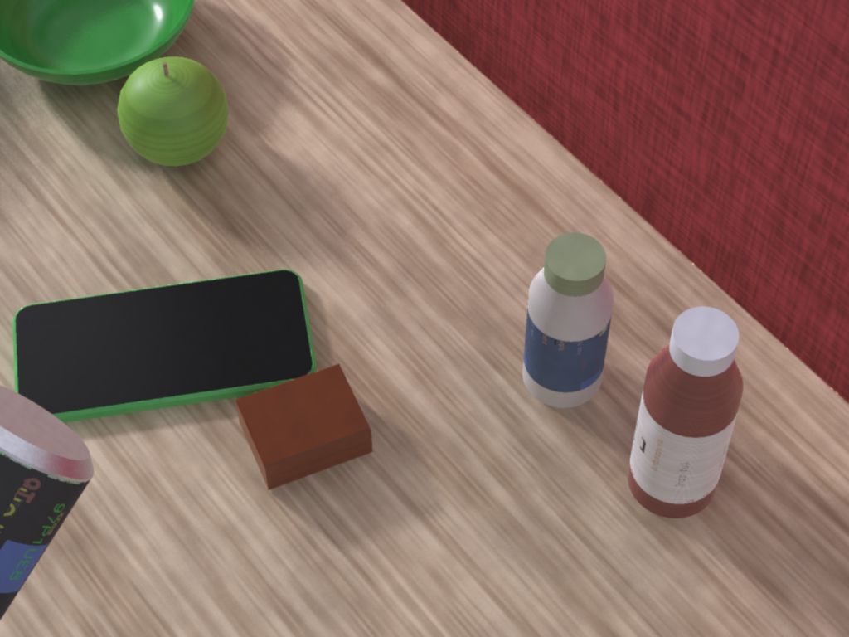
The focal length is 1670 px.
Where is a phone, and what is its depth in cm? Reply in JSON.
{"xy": [162, 345], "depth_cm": 90.3}
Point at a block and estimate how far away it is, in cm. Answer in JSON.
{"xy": [304, 426], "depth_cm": 85.4}
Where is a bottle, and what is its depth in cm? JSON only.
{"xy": [686, 415], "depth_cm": 77.4}
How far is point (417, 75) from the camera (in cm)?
103.1
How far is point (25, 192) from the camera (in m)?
0.98
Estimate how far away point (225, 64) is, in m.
1.04
